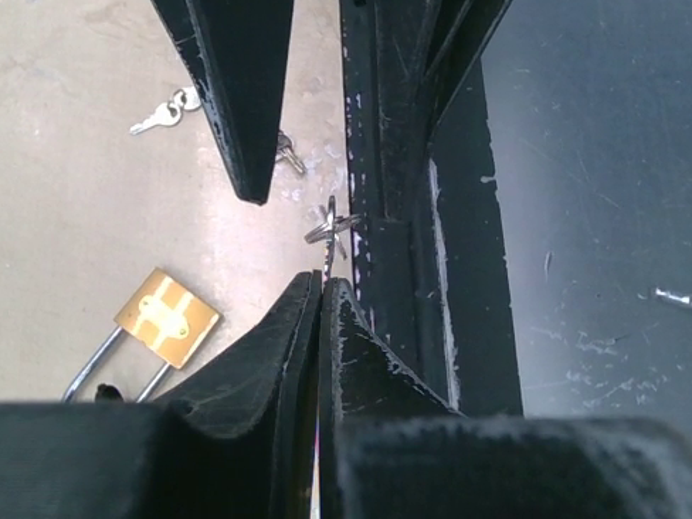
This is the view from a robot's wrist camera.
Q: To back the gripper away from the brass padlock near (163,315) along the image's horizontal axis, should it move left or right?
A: right
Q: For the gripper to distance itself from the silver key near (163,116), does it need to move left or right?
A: right
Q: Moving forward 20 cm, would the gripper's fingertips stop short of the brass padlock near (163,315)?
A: nope
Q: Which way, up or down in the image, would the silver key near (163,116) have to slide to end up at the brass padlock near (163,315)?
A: down
